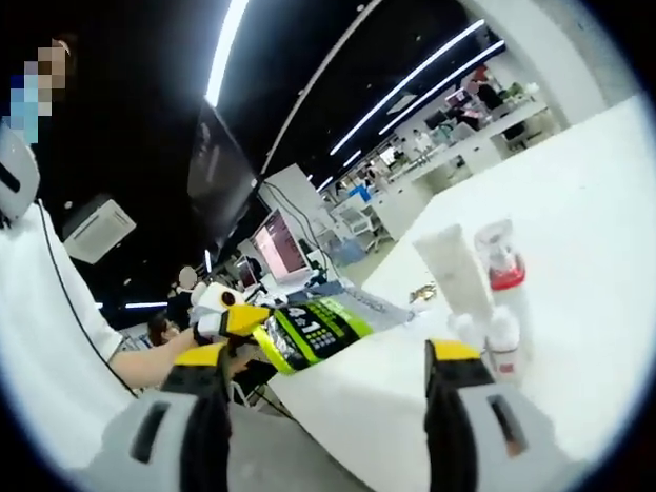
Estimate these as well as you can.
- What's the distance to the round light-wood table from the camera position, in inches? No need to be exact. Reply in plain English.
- I can't find the round light-wood table in this picture.
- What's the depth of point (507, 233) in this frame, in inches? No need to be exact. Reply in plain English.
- I'd say 6 in.
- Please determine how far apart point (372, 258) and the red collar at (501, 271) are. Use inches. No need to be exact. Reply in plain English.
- Roughly 126 in in a straight line.
